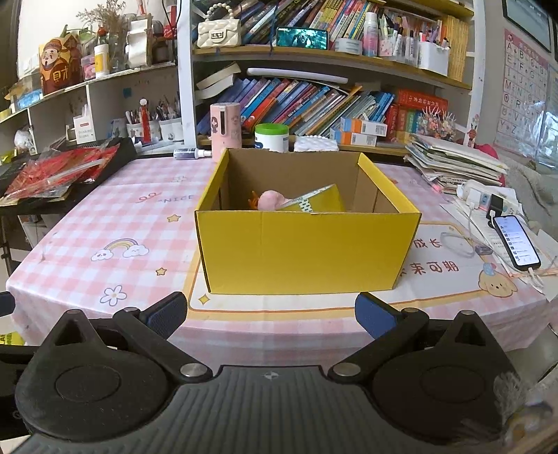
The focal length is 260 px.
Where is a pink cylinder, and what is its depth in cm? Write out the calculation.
Position in the image: (226, 131)
Opposite edges: (210, 132), (241, 130)
Span in pixels = √((241 - 210)² + (132 - 130)²) = 31 px
Actual span ≈ 8.3 cm
Depth = focal length · actual span / span in pixels = 260 · 8.3 / 31 = 69.6 cm
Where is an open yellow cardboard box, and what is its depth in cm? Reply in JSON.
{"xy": [307, 251], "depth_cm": 27.8}
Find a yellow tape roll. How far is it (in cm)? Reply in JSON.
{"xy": [314, 203], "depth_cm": 31.3}
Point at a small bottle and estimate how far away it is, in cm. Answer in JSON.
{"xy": [192, 153], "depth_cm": 73.1}
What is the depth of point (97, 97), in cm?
74.8
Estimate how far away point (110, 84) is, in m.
0.801
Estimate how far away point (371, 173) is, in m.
0.384
